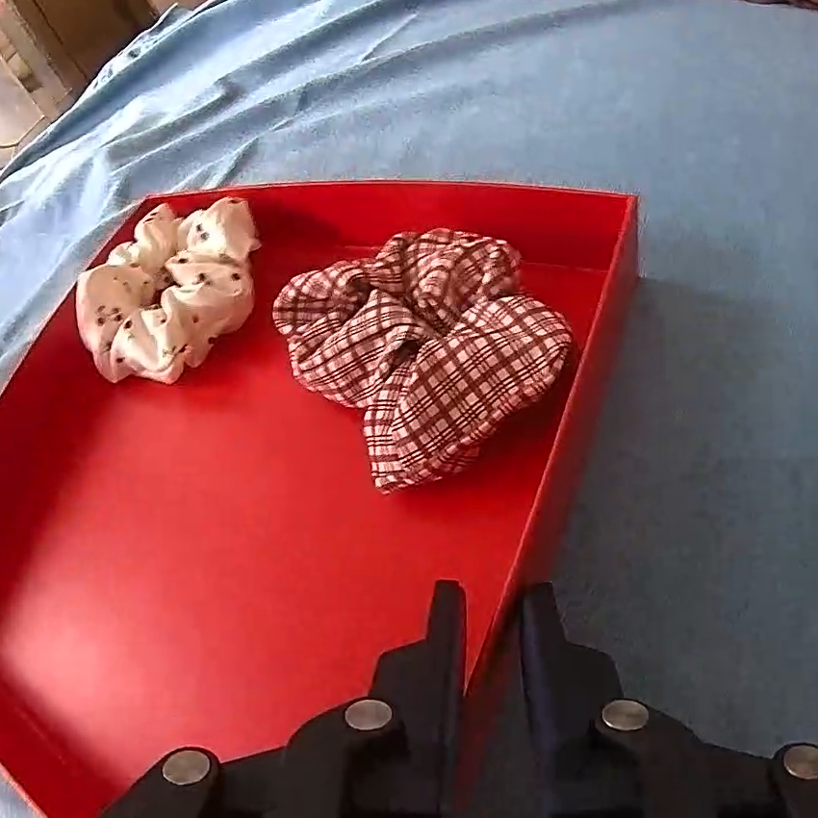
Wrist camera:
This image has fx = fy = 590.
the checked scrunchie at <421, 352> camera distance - 14.9 cm
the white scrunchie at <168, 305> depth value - 19.4 cm
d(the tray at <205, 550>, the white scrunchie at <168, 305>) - 9.4 cm
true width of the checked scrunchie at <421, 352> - 6.4 cm
